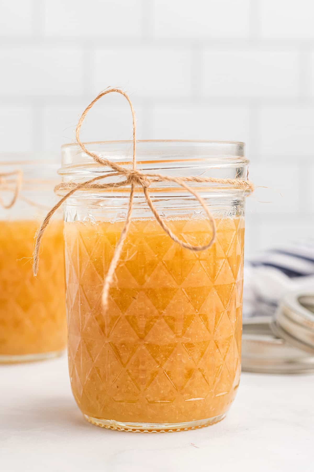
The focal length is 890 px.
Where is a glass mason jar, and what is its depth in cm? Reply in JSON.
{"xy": [156, 289], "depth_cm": 30.5}
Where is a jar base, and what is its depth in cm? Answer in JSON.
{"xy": [154, 425], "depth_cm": 30.9}
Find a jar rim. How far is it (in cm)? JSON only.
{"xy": [158, 140], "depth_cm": 30.9}
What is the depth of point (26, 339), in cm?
41.3
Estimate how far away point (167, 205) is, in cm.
31.0
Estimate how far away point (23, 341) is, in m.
0.412
